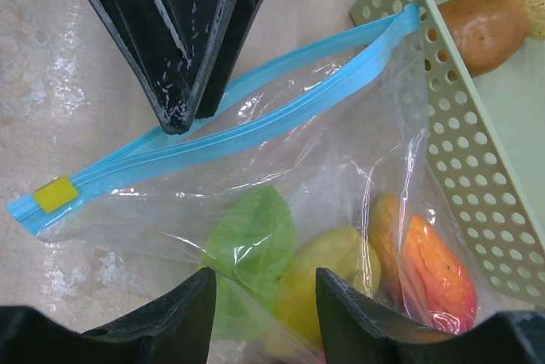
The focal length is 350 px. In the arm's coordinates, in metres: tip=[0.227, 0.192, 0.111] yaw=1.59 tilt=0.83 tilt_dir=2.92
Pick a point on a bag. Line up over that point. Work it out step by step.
Bag: pixel (191, 193)
Where the gripper would land: (237, 251)
Error right in the picture ≈ -0.026 m
Error up in the picture ≈ 0.037 m
Picture right, in the arm's axes = (cos(yaw), sin(yaw)) = (cos(1.59), sin(1.59)) = (-0.019, 1.000)
Picture up, in the arm's axes = (-sin(yaw), cos(yaw)) = (-1.000, -0.019)
Move = error right × picture right + error up × picture up = -0.026 × (-0.019, 1.000) + 0.037 × (-1.000, -0.019) = (-0.037, -0.027) m
New position = tip + move = (0.227, 0.192) + (-0.037, -0.027) = (0.190, 0.165) m
Distance to move = √((-0.037)² + (-0.027)²) = 0.046 m
Lined up to begin with (within 0.02 m)? 0.046 ≥ 0.02, so no
